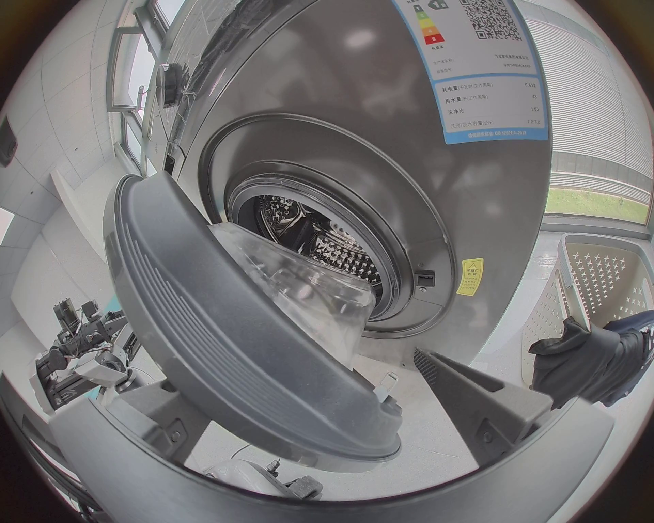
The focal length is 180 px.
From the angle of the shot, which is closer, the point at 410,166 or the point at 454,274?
the point at 410,166

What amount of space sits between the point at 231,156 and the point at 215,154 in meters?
0.033

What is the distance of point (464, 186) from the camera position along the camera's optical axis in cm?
9.1

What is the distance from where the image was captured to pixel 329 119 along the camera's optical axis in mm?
100

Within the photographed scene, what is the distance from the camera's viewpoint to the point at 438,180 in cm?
9.8

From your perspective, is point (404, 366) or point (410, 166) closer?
point (410, 166)

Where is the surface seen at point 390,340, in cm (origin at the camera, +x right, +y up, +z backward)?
(13.3, -16.7, -34.1)

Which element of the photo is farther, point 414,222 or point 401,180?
point 414,222

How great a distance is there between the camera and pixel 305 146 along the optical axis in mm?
126

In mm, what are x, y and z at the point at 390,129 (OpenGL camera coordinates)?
(38, 81, -89)

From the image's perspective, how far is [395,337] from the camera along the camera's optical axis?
12.61 inches

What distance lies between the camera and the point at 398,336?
312 millimetres

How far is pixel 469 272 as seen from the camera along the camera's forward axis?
0.134 metres

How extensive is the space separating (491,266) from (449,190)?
82mm

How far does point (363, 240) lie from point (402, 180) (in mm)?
76

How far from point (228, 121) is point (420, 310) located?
12.29 inches

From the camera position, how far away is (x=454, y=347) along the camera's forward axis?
0.797 feet
